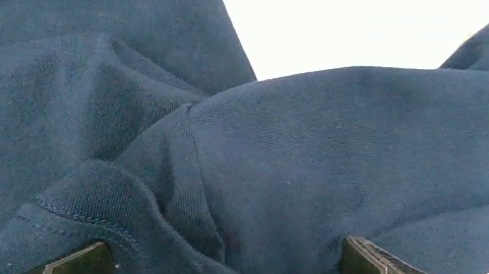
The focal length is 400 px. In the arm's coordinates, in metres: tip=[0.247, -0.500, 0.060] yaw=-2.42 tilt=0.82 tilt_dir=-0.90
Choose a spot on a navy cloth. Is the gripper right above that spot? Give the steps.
Navy cloth: at (93, 106)
Going straight down, the gripper lands at: (225, 246)
Error right in the image ≈ -0.044 m
Error up in the image ≈ 0.050 m
Image right, in the arm's axes = (cos(yaw), sin(yaw)) = (cos(-2.42), sin(-2.42)) = (-0.751, -0.661)
Image up, in the arm's axes = (-sin(yaw), cos(yaw)) = (0.661, -0.751)
Move = error right × image right + error up × image up = -0.044 × (-0.751, -0.661) + 0.050 × (0.661, -0.751) = (0.066, -0.008) m
New position = tip + move = (0.247, -0.500) + (0.066, -0.008) = (0.313, -0.508) m
Distance to move = √(0.066² + (-0.008)²) = 0.066 m
Lined up (within 0.02 m)? 0.066 ≥ 0.02, so no
